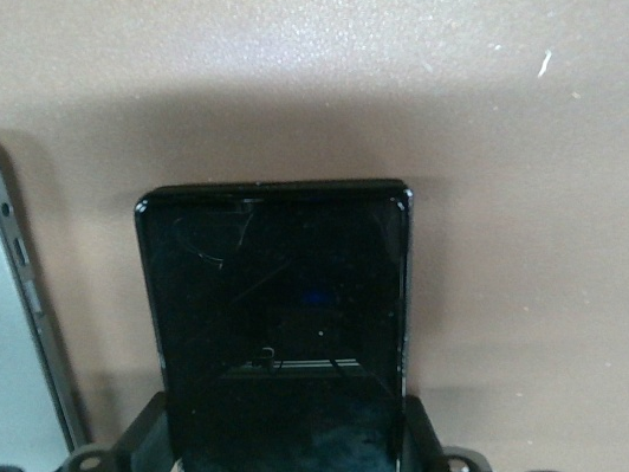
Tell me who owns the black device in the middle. Can't tell from the photo
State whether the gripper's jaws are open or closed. Open, around the black device
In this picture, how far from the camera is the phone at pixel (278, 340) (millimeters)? approximately 124 millimetres
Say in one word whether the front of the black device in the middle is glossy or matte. Glossy
